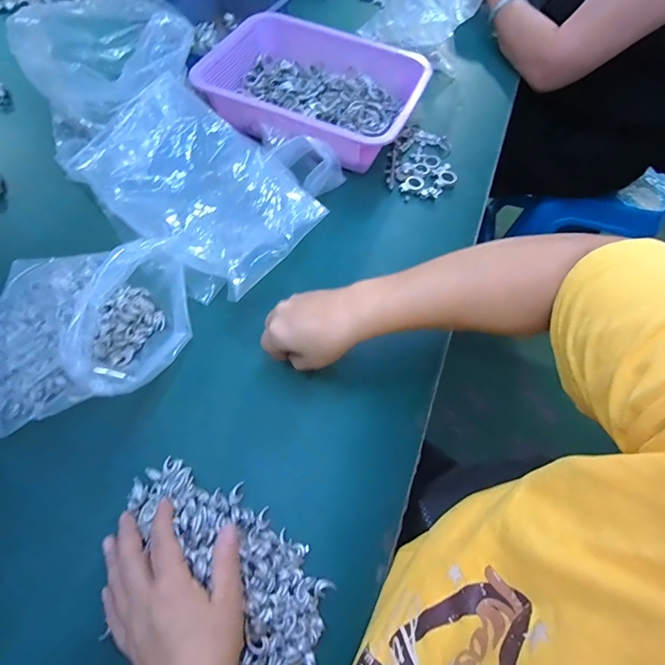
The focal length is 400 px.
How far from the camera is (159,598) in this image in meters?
0.29

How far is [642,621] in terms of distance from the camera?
14.8 cm

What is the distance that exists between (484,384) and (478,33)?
0.85 m

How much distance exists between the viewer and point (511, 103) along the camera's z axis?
2.251 feet

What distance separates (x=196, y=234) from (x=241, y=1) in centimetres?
56.8

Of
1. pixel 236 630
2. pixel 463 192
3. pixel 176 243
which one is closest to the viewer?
pixel 236 630

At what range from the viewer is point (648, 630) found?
145 millimetres

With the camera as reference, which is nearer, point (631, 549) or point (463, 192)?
point (631, 549)

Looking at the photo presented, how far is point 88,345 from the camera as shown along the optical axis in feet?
1.34

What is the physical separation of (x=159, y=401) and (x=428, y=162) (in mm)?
497

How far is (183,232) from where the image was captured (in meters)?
0.47

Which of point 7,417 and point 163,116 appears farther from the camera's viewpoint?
point 163,116

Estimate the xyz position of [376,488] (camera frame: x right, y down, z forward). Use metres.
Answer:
(0.044, 0.155, 0.407)

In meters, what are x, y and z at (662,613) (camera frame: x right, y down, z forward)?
(0.115, 0.098, 0.145)

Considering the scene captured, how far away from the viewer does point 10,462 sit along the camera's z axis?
37.5 centimetres

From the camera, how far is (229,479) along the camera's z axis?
15.20 inches

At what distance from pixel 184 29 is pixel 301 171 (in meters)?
0.25

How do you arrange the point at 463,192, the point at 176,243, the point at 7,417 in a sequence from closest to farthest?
the point at 7,417, the point at 176,243, the point at 463,192

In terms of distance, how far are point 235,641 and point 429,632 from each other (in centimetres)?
14.4

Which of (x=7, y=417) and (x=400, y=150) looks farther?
(x=400, y=150)

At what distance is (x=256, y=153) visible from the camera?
503 millimetres

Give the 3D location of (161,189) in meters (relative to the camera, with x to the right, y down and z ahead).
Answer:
(-0.210, -0.176, 0.481)

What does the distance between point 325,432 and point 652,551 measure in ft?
1.00
